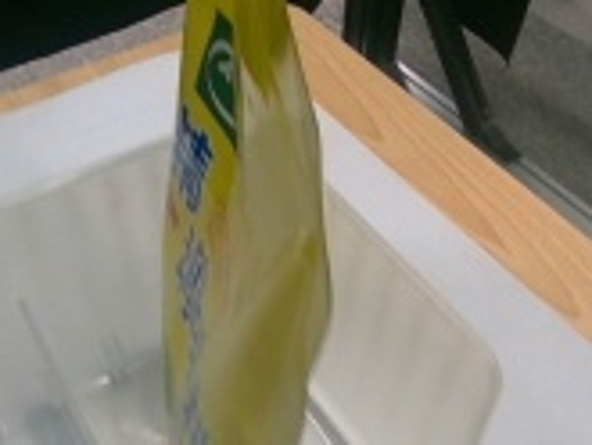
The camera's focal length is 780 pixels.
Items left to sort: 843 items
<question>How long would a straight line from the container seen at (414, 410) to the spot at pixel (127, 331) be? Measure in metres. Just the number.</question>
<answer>0.111</answer>
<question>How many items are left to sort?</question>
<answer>843 items</answer>
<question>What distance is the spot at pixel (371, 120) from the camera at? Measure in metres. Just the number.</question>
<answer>0.442</answer>
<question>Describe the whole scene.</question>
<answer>A yellow package with blue lettering and a green patch is held upright over a translucent plastic bin with a wide white rim. The bin rests on or in a light wooden surface. Dark shapes and a grey floor can be seen in the background.</answer>
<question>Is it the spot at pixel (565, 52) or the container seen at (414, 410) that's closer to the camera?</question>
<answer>container seen at (414, 410)</answer>
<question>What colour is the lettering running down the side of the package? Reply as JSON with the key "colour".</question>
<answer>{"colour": "blue"}</answer>
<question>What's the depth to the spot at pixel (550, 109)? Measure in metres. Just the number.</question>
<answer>1.500</answer>
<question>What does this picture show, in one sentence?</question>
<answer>It shows a slightly blurry yellow package with blue writing in front of a pale plastic bin, with light wood around it.</answer>
